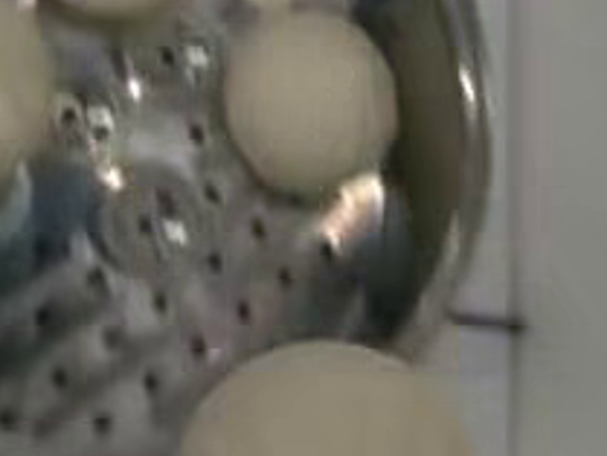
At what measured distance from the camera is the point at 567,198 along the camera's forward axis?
0.627 m

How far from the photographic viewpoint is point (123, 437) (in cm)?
35.3

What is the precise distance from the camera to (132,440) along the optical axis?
1.160 feet

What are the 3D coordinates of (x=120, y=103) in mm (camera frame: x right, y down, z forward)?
(-74, -49, 388)

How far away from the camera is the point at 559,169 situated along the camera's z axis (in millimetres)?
640

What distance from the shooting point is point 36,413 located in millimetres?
341

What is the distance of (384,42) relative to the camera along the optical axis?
420mm

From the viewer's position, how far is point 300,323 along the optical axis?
1.303 ft

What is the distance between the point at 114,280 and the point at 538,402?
33.9 centimetres

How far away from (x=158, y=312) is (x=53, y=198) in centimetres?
5.9

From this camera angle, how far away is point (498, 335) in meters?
0.620

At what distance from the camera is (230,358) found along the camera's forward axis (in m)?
0.381

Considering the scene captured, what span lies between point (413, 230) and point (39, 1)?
175 millimetres

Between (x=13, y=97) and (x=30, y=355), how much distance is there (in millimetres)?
93

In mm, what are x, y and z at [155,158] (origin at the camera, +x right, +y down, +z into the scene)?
(-60, -27, 388)

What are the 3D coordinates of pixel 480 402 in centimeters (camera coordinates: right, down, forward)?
(11.2, 11.1, 60.1)

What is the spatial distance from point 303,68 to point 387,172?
5.9cm

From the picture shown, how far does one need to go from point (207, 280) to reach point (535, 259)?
323 millimetres
